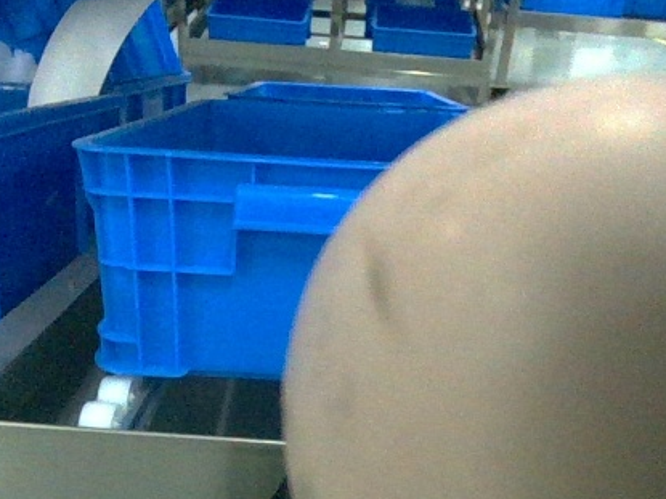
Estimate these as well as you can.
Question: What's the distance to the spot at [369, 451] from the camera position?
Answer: approx. 2.6 in

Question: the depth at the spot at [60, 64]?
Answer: approx. 28.0 in

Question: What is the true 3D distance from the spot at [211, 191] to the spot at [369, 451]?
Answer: approx. 13.5 in

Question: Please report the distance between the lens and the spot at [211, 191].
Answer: approx. 15.6 in

